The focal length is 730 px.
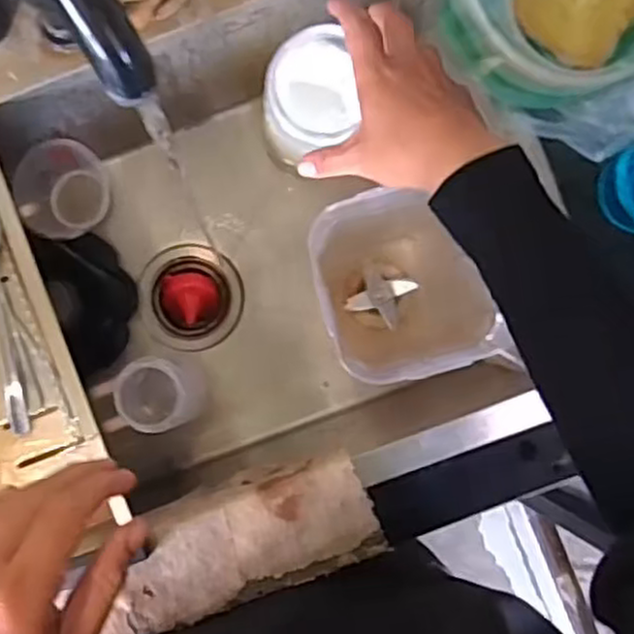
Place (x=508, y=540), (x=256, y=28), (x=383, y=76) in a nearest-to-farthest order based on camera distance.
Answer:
1. (x=383, y=76)
2. (x=256, y=28)
3. (x=508, y=540)

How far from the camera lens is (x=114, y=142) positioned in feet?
2.485

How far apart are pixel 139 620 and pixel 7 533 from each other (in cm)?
28.2

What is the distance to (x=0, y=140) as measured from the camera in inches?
23.56

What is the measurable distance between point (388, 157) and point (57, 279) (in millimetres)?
383

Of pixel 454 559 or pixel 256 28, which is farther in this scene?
pixel 454 559

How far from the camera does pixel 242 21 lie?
58.5 cm

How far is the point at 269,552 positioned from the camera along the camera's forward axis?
55.3cm

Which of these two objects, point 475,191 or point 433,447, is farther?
point 433,447

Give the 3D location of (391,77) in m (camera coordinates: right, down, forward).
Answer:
(0.044, -0.152, 0.483)

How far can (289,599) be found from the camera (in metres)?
0.486

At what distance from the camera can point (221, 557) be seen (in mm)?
550

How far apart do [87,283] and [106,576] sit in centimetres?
43.2

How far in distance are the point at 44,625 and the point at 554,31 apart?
0.487 meters

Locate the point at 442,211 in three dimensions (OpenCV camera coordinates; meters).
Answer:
(0.072, -0.062, 0.452)

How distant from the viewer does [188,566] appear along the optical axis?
1.797ft

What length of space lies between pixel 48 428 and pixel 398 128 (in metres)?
0.364

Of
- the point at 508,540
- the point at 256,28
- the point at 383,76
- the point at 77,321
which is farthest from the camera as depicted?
the point at 508,540

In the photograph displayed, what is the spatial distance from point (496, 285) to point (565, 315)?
0.136 ft

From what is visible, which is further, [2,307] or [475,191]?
[2,307]

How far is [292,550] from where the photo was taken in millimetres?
554

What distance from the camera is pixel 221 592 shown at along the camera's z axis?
0.551 metres

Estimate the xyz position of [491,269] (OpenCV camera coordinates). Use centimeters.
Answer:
(10.0, -2.7, 44.4)
